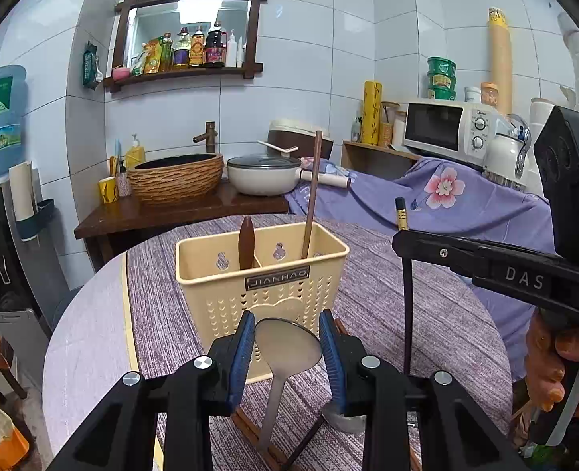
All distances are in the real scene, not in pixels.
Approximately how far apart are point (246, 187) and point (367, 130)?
0.765 meters

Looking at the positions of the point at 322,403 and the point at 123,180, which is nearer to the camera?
the point at 322,403

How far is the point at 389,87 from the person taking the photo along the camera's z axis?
1.126 m

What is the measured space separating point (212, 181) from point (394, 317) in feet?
2.433

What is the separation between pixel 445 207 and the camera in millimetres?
704

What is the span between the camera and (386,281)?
427 millimetres

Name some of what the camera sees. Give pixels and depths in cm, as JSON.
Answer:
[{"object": "spoon", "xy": [287, 346], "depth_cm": 11.5}]

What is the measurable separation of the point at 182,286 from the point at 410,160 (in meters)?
1.121

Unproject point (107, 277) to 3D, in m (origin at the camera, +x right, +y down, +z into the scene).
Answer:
(-0.362, 0.077, 0.382)

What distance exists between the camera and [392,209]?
0.819 m

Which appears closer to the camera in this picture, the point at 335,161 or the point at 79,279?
the point at 79,279

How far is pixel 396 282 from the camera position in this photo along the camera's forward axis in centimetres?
42.2

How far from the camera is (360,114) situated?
1.306 metres

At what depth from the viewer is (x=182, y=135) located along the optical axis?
3.406 feet

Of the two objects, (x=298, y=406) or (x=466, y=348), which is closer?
(x=298, y=406)

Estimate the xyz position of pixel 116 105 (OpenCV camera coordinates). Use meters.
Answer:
(-0.828, -0.647, 0.839)

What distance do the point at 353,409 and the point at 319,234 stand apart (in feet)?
0.648

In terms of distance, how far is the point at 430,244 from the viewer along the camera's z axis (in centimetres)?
12.7
